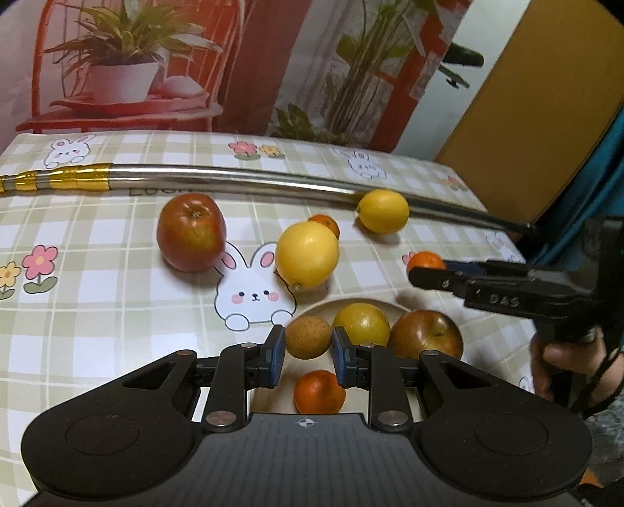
The spot at [426, 286] sits 23cm from the camera.
The spot at [263, 72] sits 50cm from the camera.
The spot at [282, 315] sits 24cm from the camera.
The spot at [103, 144] sits 30cm from the camera.
The spot at [505, 366] sits 29cm from the camera.
The spot at [109, 155] sits 29cm from the camera.
